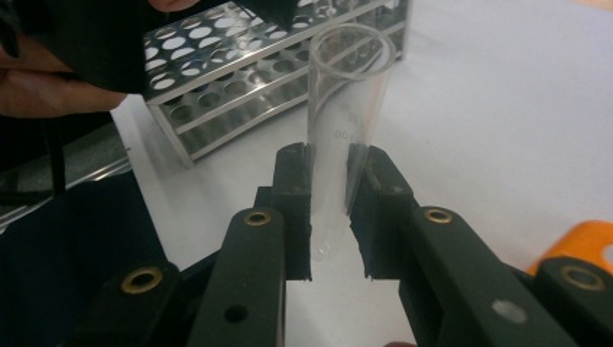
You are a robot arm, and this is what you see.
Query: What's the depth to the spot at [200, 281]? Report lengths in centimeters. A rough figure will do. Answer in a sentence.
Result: Relative to the camera, the spot at [200, 281] sits at a depth of 7 centimeters.
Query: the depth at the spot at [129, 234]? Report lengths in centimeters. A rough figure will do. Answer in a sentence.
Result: The spot at [129, 234] lies at roughly 29 centimeters from the camera.
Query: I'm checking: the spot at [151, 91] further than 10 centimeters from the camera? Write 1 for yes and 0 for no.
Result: 1
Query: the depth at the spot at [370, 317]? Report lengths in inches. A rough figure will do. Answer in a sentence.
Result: In this image, the depth of the spot at [370, 317] is roughly 7 inches.
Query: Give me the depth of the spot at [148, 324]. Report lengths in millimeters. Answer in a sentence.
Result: The distance between the lens and the spot at [148, 324] is 50 millimeters.
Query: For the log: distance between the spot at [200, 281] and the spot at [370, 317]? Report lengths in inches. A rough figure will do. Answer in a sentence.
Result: The distance from the spot at [200, 281] to the spot at [370, 317] is 5 inches.
